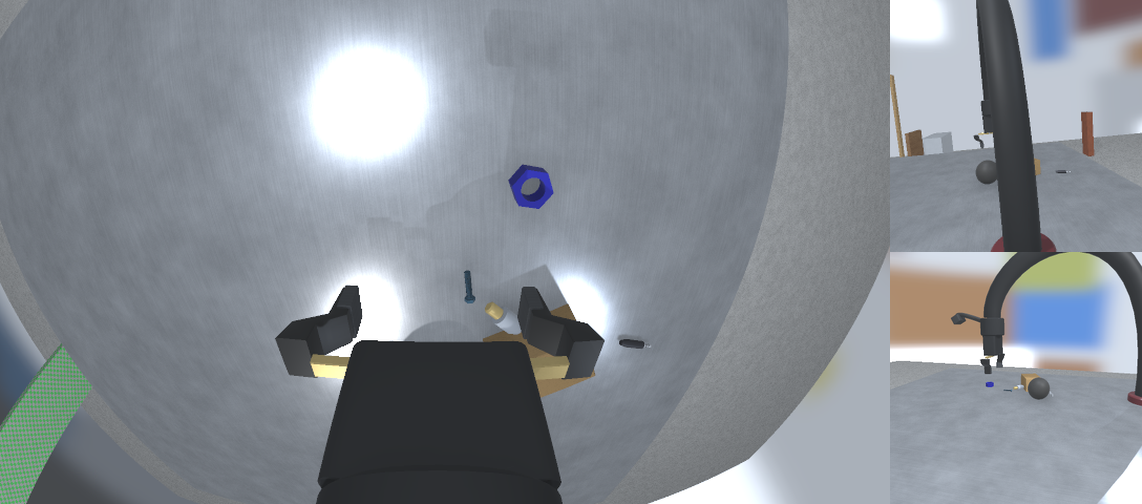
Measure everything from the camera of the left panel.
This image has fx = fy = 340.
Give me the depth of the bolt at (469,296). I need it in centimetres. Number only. 27
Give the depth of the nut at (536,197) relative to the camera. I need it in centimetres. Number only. 23
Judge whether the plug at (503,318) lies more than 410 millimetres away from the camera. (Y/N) N
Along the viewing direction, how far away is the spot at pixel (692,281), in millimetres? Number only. 278
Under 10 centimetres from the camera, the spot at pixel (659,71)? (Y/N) N
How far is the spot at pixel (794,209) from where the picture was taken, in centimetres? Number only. 109
